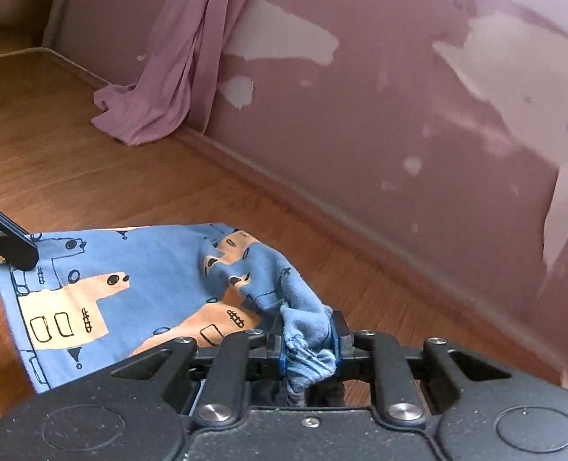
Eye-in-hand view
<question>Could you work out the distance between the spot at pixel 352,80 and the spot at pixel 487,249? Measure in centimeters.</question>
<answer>roughly 33 centimeters</answer>
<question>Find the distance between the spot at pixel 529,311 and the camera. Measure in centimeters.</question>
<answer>roughly 40 centimeters</answer>
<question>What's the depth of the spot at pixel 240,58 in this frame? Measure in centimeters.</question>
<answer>roughly 54 centimeters</answer>
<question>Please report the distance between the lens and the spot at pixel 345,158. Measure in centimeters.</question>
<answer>roughly 50 centimeters</answer>
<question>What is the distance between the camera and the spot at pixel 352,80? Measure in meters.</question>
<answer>roughly 0.46 meters</answer>
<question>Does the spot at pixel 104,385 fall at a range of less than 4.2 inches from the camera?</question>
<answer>yes</answer>
